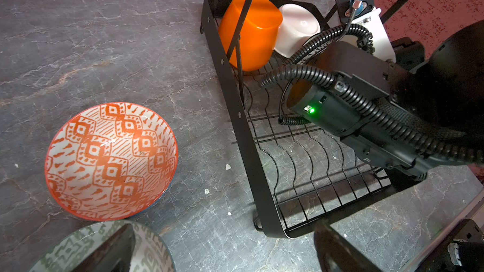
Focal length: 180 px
Query: What move do the gripper fingers need, in their own frame, to reach the orange bowl near (263, 21) in mm? Just the number. Use signs: + is right and down and forward.
Result: [66, -102, 272]
Query: Does the TCP fall short of the red-orange patterned bowl near (112, 156) after 80 mm along its heading? (Y/N)
Result: Y
Query: How much do the fingers need to go left or right to get in line with the red-orange patterned bowl near (112, 156) in mm? Just the number. Count right as positive.
Result: -135
Query: in gripper-cam coordinates, is the grey-green patterned bowl near (53, 262) an up move or a down move?
Result: down
